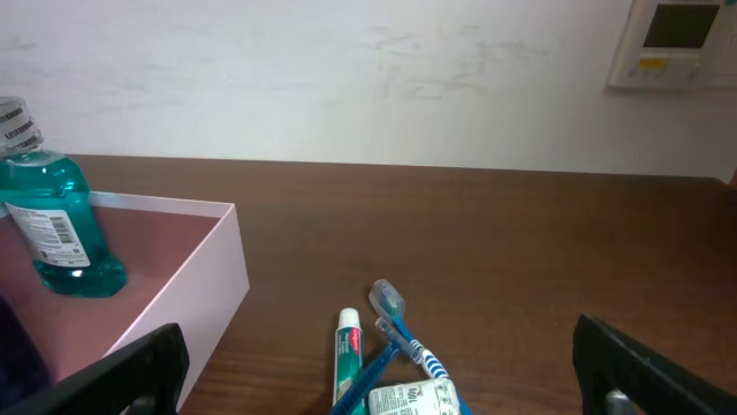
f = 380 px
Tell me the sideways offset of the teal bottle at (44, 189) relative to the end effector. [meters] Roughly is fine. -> left 0.24
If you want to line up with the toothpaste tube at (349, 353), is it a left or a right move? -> left
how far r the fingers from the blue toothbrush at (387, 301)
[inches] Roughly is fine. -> 9
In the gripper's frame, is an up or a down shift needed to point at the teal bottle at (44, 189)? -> down
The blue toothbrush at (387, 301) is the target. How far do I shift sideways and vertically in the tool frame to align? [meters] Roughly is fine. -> right 0.02, then down 0.13
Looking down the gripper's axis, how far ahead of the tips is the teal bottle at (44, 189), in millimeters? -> 184
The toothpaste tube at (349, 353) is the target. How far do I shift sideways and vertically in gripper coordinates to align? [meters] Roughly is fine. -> left 0.01, then down 0.14
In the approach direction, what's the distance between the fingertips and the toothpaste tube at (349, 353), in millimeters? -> 128
